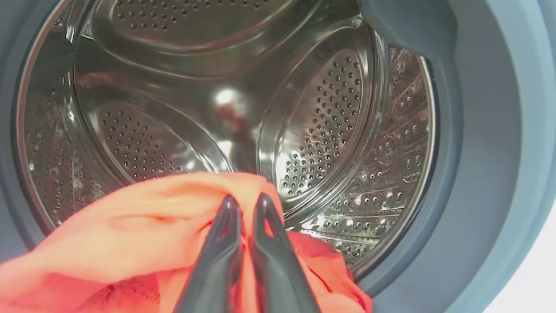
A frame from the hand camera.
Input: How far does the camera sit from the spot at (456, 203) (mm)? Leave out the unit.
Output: 171
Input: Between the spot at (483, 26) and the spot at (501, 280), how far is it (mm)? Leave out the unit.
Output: 141
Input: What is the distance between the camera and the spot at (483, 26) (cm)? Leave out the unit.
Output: 11.5
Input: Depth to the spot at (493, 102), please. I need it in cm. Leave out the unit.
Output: 13.3
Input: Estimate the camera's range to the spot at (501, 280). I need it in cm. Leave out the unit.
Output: 16.6
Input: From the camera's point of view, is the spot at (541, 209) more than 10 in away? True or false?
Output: False.
